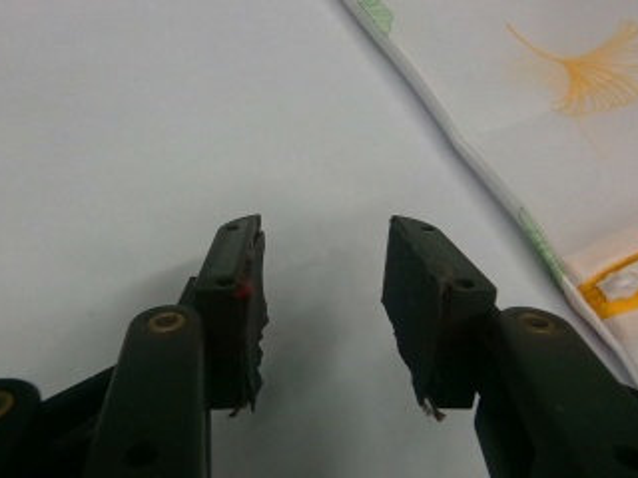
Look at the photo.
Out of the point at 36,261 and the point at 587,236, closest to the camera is the point at 36,261.
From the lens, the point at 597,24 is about two hundred thirteen millimetres away.
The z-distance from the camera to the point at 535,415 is fifty-six millimetres.
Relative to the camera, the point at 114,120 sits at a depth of one hundred fifty-seven millimetres.
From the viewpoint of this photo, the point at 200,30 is one hundred eighty-four millimetres away.
